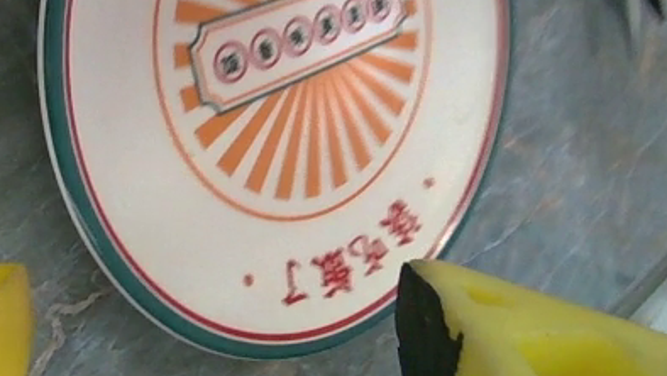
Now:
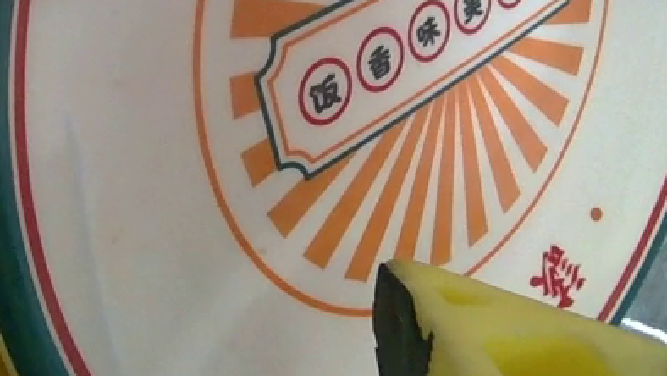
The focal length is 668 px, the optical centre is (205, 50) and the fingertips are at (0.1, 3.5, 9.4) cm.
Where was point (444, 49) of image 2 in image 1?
[308, 50]
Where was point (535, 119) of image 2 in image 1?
[380, 109]
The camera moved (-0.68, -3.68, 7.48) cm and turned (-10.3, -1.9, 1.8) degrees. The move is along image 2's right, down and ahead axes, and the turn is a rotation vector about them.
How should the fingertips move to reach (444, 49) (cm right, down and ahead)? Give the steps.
Match in image 1: (308, 50)
Lens distortion: small
Without the rotation = (308, 50) rotated by (10.3, 1.9, -1.8) degrees = (331, -75)
Parallax in y = -75 - 49 = -124 px
Pixels from centre = -75 - 50 = -125 px
Depth = (focal length * move down - pixels from centre * move ahead) / parallax = (668 * (-3.68) - (-125) * 7.48) / (-124) = (-2458.24 - (-935)) / (-124) = -1523.24 / (-124) = 12.3 cm
Right of the camera = (x - centre x) * depth / focal length = (444 - 205) * 12.3 / 668 = 4.4 cm
Down from the camera = (y - centre y) * depth / focal length = (49 - 50) * 12.3 / 668 = 0.0 cm
Offset = (right, down, depth) - fingertips = (4.4, 0.0, 12.3) - (0.1, 3.5, 9.4) = (4.3, -3.5, 2.9) cm
Between the fingers? no
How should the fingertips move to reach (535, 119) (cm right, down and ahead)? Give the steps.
Match in image 1: (380, 109)
Lens distortion: small
Without the rotation = (380, 109) rotated by (10.3, 1.9, -1.8) degrees = (404, -17)
Parallax in y = -17 - 119 = -136 px
Pixels from centre = -17 - 50 = -67 px
Depth = (focal length * move down - pixels from centre * move ahead) / parallax = (668 * (-3.68) - (-67) * 7.48) / (-136) = (-2458.24 - (-501.16)) / (-136) = -1957.08 / (-136) = 14.4 cm
Right of the camera = (x - centre x) * depth / focal length = (535 - 205) * 14.4 / 668 = 7.1 cm
Down from the camera = (y - centre y) * depth / focal length = (119 - 50) * 14.4 / 668 = 1.5 cm
Offset = (right, down, depth) - fingertips = (7.1, 1.5, 14.4) - (0.1, 3.5, 9.4) = (7.0, -2.0, 5.0) cm
Between the fingers? no
